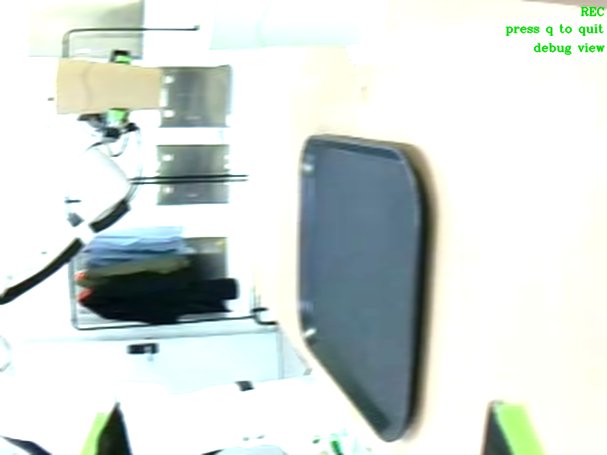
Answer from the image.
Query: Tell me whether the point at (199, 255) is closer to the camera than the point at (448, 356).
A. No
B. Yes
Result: A
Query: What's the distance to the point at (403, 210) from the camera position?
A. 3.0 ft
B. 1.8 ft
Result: B
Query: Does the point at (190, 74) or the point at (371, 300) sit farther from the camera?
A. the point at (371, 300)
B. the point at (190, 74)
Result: B
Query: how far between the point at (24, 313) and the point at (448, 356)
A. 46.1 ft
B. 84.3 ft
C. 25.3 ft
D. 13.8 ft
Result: D
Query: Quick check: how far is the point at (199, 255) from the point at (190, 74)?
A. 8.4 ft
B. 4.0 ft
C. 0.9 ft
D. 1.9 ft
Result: B
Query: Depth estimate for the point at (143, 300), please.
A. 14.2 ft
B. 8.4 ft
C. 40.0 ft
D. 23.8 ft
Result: A
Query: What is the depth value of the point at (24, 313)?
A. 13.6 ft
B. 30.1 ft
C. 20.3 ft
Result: A
